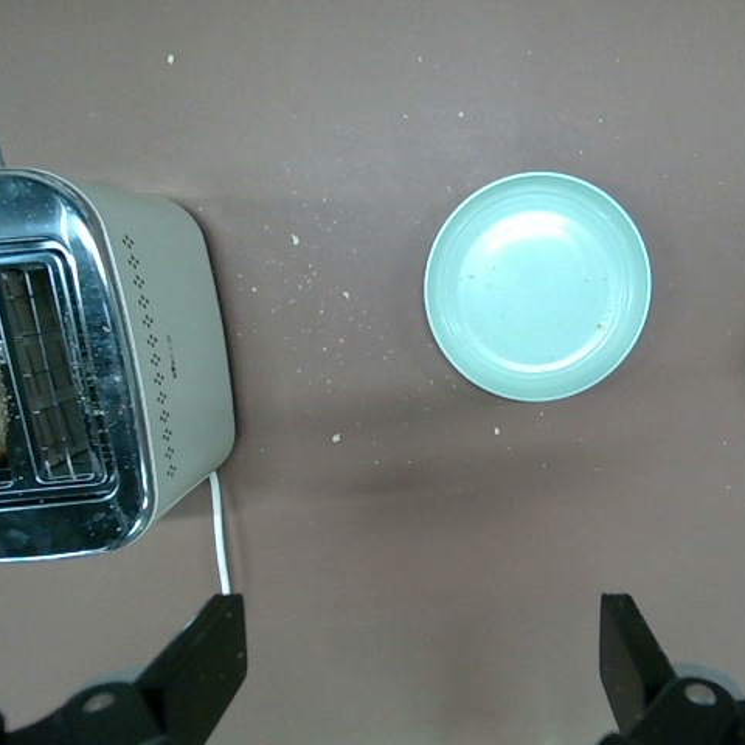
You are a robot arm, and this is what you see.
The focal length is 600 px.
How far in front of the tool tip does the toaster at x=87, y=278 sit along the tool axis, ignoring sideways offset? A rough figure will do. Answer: About 20 cm
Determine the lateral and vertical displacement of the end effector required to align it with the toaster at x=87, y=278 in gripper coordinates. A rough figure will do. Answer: Left by 21 cm, then up by 11 cm
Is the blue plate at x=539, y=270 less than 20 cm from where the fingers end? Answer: No
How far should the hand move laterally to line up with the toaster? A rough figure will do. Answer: Left by 21 cm
